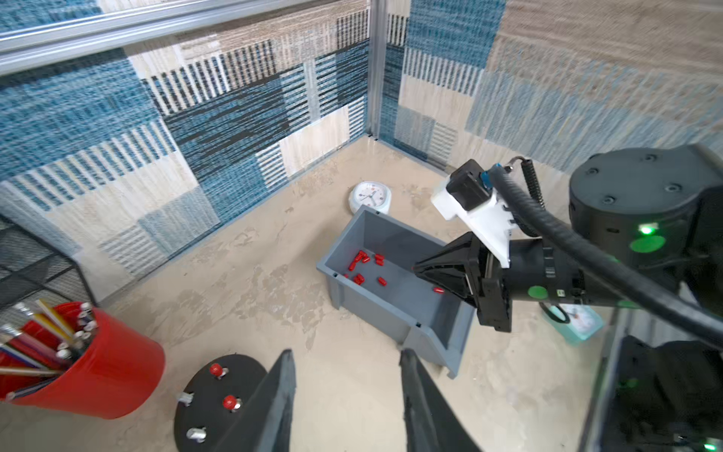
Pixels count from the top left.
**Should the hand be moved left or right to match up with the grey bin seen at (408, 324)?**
Right

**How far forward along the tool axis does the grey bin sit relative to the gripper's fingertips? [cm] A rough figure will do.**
19 cm

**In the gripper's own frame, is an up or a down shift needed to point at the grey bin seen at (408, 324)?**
Down

